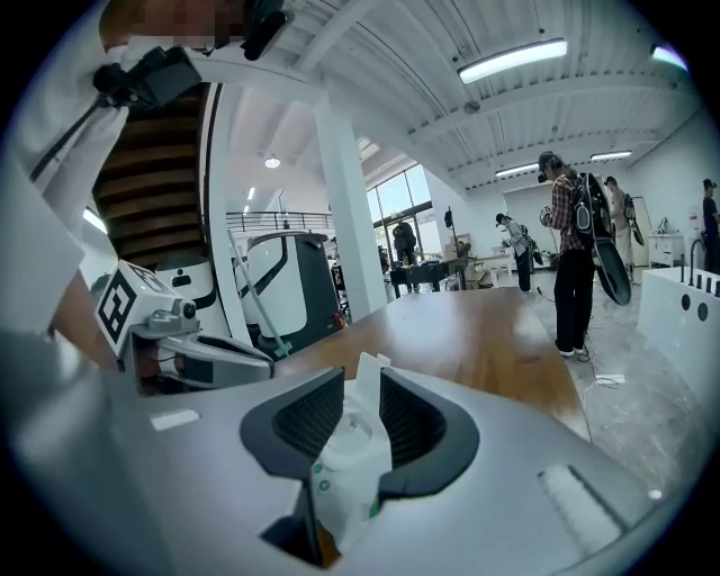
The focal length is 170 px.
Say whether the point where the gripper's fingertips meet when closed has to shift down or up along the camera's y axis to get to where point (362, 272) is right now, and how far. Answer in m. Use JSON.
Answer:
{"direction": "up", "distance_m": 0.138}

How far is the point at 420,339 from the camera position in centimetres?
40.6

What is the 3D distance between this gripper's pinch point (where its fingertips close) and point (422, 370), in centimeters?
23.2

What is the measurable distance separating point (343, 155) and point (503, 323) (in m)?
1.399

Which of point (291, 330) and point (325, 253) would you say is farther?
point (325, 253)

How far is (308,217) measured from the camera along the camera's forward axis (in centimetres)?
698.3

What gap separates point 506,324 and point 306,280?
1294mm

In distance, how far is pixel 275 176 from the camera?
5.506 meters

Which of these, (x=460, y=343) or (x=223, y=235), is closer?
(x=460, y=343)

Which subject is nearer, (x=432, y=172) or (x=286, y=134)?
(x=432, y=172)

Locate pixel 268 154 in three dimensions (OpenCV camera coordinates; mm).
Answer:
(-3161, -4404, 4460)

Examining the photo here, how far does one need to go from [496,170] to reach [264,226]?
24.843 ft

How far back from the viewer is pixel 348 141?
1.138 m

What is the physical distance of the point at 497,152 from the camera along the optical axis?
2341 mm

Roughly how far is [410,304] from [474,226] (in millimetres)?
5419

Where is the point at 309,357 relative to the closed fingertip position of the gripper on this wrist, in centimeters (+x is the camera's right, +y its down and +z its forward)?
(-13.1, 13.8, 31.4)

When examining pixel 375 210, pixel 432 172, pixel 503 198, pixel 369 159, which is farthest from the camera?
pixel 375 210

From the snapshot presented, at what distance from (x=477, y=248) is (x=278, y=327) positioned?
567.1 cm

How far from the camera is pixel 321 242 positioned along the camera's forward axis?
57.05 inches

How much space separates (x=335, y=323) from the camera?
145.1 centimetres

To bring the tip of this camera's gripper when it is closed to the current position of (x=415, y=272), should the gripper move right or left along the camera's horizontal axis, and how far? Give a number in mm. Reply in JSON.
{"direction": "right", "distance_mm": 486}

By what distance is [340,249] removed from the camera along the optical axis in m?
1.277

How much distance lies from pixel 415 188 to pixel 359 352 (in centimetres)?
705.9

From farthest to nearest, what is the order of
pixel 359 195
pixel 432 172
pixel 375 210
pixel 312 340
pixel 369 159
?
pixel 375 210 > pixel 369 159 > pixel 432 172 > pixel 312 340 > pixel 359 195

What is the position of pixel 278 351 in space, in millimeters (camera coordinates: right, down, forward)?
(-545, 433, 1001)

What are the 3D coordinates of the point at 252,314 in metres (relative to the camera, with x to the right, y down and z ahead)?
(-1.201, 0.321, 1.663)

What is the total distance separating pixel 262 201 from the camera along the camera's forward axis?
600.1 centimetres
